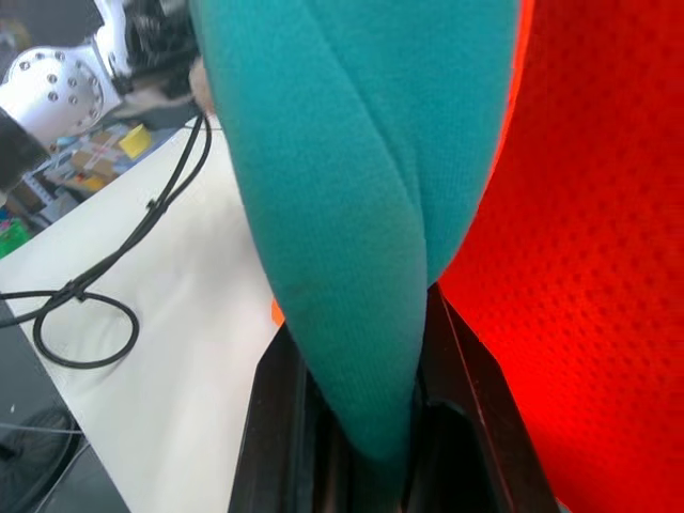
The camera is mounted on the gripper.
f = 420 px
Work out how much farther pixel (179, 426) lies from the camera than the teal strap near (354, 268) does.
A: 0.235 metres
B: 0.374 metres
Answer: A
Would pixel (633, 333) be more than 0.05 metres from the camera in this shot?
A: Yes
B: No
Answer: A
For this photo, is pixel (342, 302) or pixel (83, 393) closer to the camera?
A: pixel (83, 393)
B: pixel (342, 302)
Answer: B
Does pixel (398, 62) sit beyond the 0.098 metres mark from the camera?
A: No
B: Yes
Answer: A
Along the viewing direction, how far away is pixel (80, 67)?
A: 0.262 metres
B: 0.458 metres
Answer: A
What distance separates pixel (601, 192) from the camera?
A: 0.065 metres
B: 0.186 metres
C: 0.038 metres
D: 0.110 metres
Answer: D
